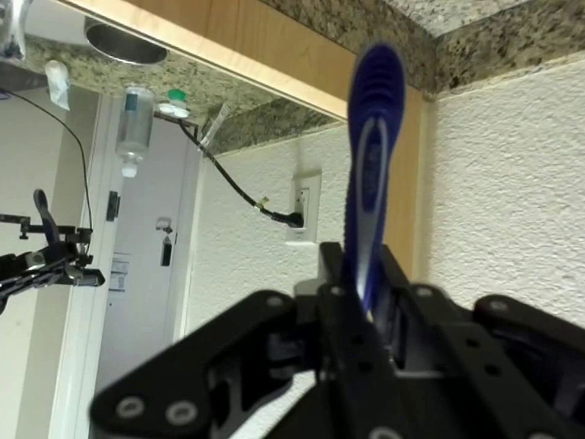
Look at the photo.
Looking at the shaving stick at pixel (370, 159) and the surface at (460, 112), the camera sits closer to the shaving stick at pixel (370, 159).
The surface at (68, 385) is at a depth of 162.0 centimeters.
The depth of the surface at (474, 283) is 50.2 centimeters.
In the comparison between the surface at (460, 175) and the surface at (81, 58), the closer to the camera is the surface at (460, 175).
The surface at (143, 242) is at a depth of 188.3 centimeters.
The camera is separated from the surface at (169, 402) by 8.3 centimeters.
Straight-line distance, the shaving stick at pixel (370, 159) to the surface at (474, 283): 41.8 centimeters.
